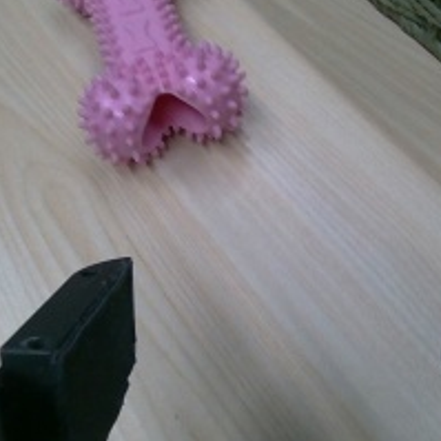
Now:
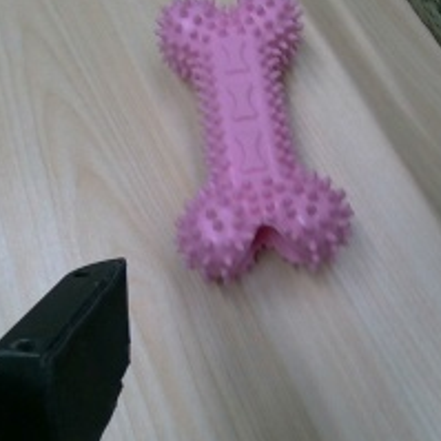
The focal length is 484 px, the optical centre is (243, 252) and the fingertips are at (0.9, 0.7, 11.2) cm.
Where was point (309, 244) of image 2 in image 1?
[204, 99]
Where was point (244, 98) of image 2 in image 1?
out of view
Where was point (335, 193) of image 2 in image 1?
[223, 55]
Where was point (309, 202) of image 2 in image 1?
[198, 62]
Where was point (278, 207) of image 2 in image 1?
[170, 72]
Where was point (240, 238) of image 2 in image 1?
[138, 103]
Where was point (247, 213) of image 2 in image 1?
[142, 82]
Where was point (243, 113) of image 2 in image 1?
[130, 8]
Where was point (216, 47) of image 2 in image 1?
out of view
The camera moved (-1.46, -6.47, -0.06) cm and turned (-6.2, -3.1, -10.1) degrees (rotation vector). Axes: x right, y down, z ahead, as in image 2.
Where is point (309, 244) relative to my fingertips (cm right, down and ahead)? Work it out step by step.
Match in image 1: (204, 99)
Lens distortion: small
With the camera's turn undone = (204, 99) rotated by (6.2, 3.1, 10.1) degrees = (262, 37)
Shift in y = 37 − 244 = -207 px
Pixels from centre = 37 − 252 = -215 px
Depth = (focal length × move down − pixels from centre × move ahead) ÷ shift = (484 × (-6.47) − (-215) × (-0.06)) ÷ (-207) = (-3131.48 − 12.9) ÷ (-207) = -3144.38 ÷ (-207) = 15.2 cm
Right of the camera = (x − centre x) × depth ÷ focal length = (309 − 243) × 15.2 ÷ 484 = 2.1 cm
Down from the camera = (y − centre y) × depth ÷ focal length = (244 − 252) × 15.2 ÷ 484 = -0.3 cm
Offset = (right, down, depth) − fingertips = (2.1, -0.3, 15.2) − (0.9, 0.7, 11.2) = (1.2, -1.0, 4.0) cm
If I closed now, would that point be between the fingertips? no
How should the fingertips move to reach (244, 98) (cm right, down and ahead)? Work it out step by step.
Match in image 1: out of view, so can't triangulate
Estimated depth ≈ 16.9 cm
Right of the camera = (x − centre x) × depth ÷ focal length = (244 − 243) × 16.9 ÷ 484 = 0.0 cm
Down from the camera = (y − centre y) × depth ÷ focal length = (98 − 252) × 16.9 ÷ 484 = -5.4 cm
Offset = (right, down, depth) − fingertips = (0.0, -5.4, 16.9) − (0.9, 0.7, 11.2) = (-0.9, -6.1, 5.7) cm
If I closed now, would that point be between the fingertips? no
